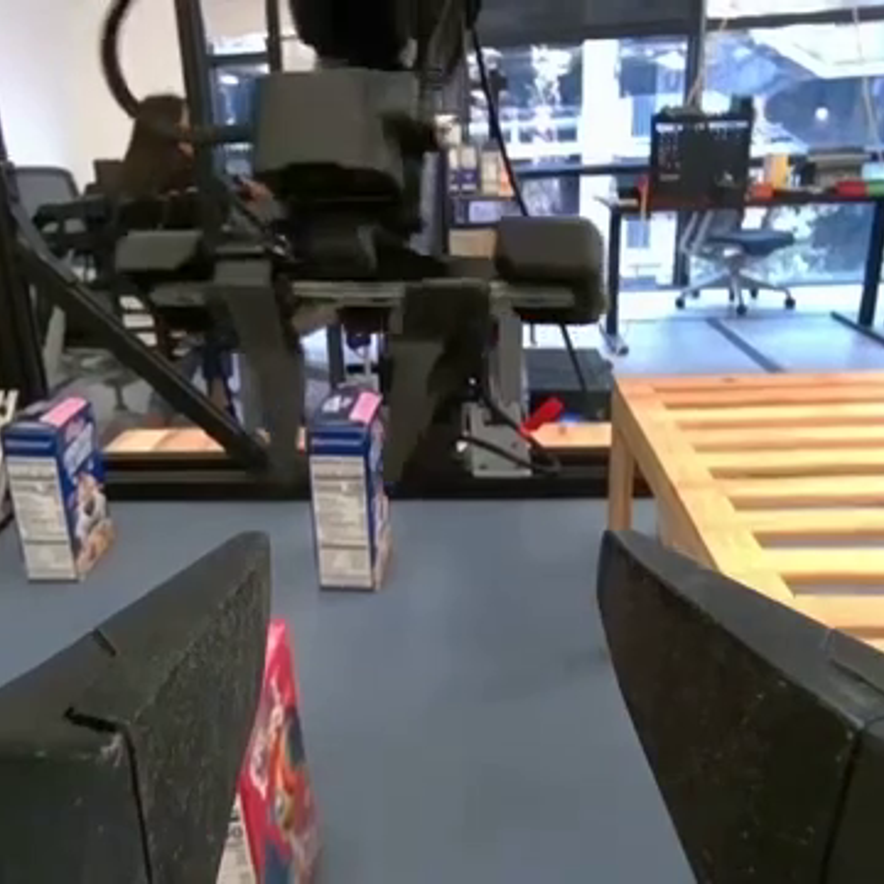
**I'm teleoperating. How do I nudge the gripper in its own frame to get to the red box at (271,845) in cm?**
left: 5 centimeters, down: 18 centimeters, forward: 12 centimeters

